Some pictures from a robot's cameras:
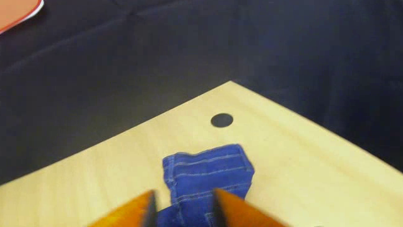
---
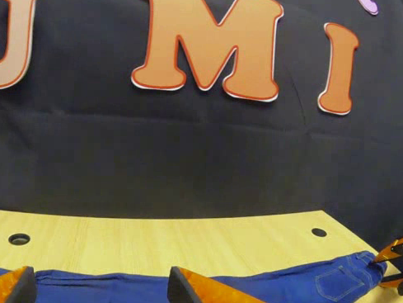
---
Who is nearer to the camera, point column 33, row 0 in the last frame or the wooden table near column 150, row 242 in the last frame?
point column 33, row 0 in the last frame
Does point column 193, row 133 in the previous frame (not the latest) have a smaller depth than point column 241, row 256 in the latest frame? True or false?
false
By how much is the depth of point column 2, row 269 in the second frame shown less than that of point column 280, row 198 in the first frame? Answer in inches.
3.0 inches
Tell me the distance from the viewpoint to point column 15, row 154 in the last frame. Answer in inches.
12.0 inches
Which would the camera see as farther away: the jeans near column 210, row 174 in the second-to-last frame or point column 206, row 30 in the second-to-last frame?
point column 206, row 30 in the second-to-last frame
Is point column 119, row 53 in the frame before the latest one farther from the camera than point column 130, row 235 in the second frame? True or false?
true
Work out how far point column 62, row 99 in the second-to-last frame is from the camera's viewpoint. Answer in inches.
14.7 inches
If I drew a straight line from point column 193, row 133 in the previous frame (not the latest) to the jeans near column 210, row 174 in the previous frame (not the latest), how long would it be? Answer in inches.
7.0 inches
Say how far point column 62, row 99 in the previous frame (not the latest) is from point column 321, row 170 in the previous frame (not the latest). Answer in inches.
22.2 inches
